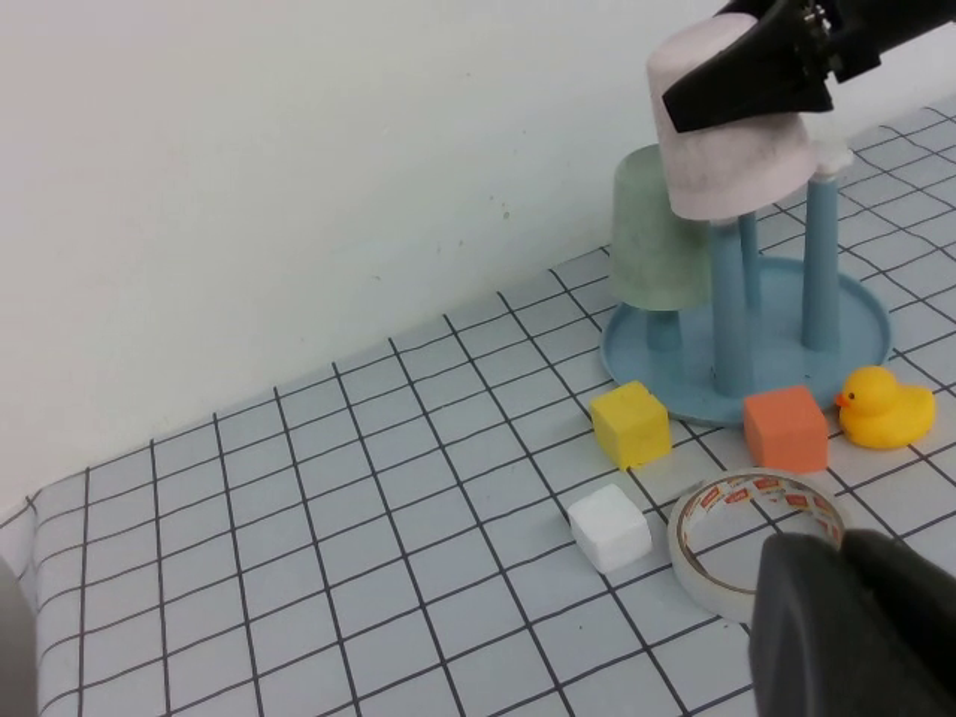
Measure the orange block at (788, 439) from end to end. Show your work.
Real size ≈ 4.6 cm
Edges: (777, 390), (795, 470)
Size in pixels = √((795 - 777)² + (470 - 390)²) = 82 px
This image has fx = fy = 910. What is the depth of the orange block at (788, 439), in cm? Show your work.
Distance = focal length × real size / size in pixels = 910 × 4.6 / 82 = 51.0 cm
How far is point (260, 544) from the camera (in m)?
0.551
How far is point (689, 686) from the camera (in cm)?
42.4
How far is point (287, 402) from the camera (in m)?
0.662
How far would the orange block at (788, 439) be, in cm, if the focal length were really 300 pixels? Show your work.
Distance = focal length × real size / size in pixels = 300 × 4.6 / 82 = 16.8 cm
